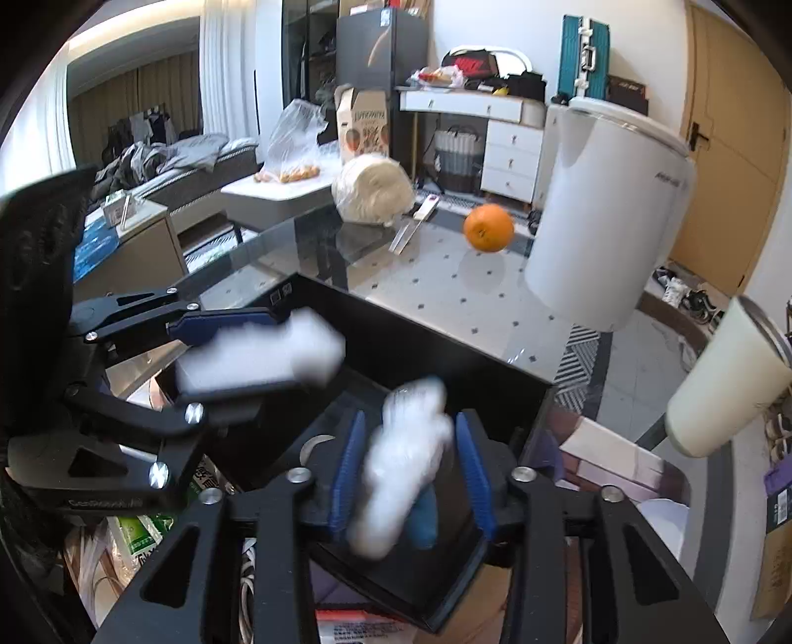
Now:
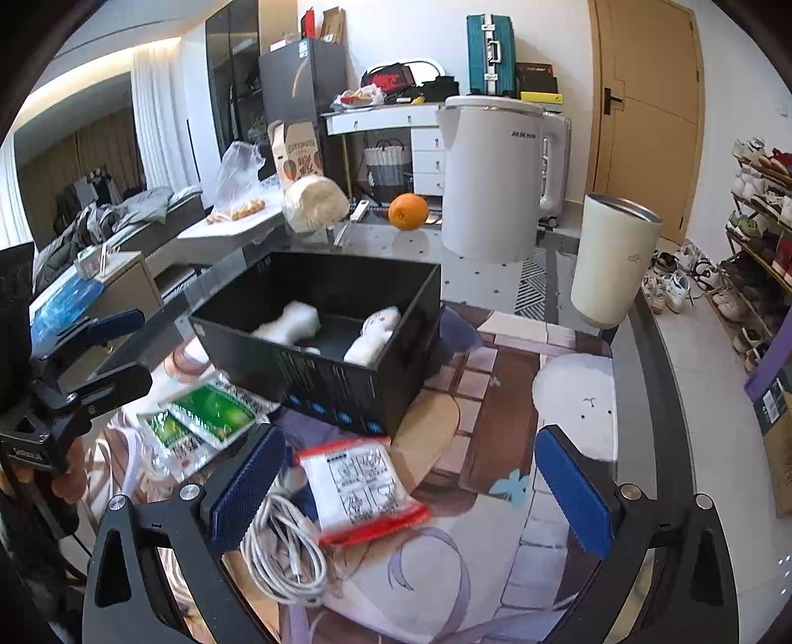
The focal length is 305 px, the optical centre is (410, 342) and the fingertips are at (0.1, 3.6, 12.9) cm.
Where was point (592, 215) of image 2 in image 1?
[735, 332]
